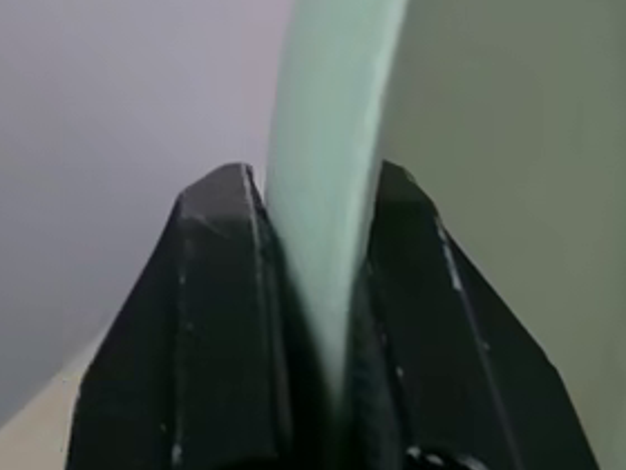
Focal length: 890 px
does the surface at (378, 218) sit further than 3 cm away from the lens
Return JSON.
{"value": true}
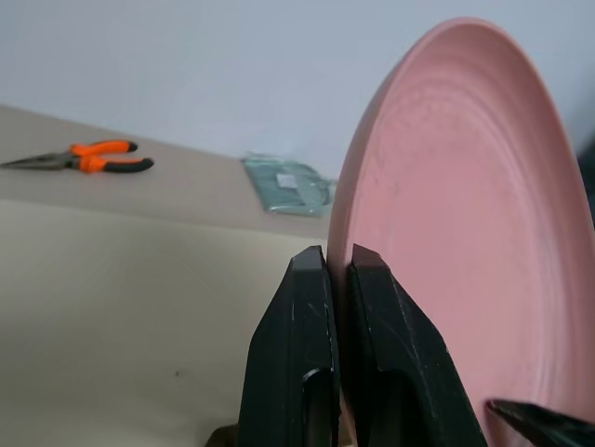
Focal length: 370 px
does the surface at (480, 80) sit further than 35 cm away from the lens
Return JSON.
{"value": false}
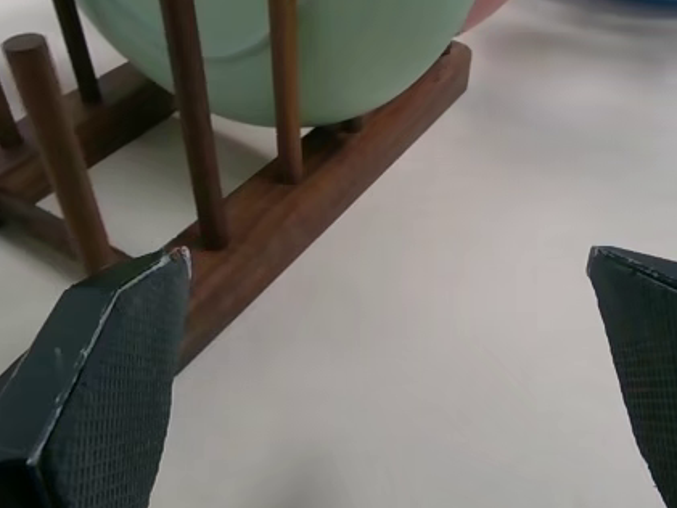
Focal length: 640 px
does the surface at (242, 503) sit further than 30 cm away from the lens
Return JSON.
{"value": false}
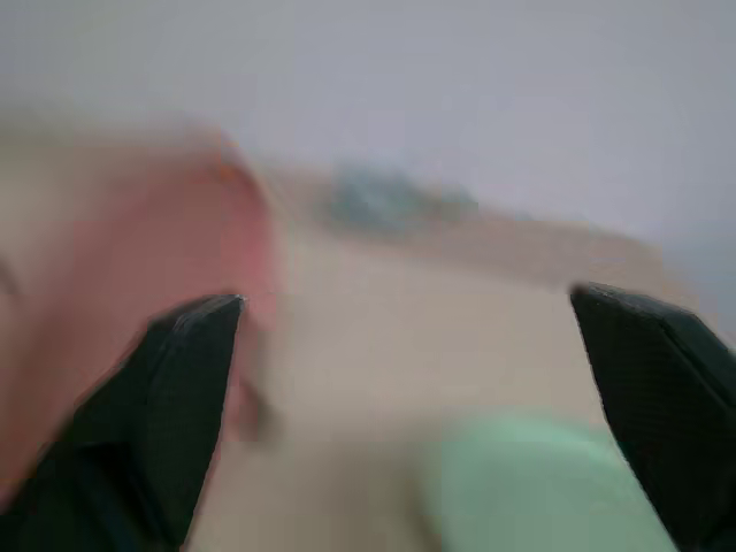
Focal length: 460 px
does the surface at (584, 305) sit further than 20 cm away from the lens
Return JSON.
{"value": false}
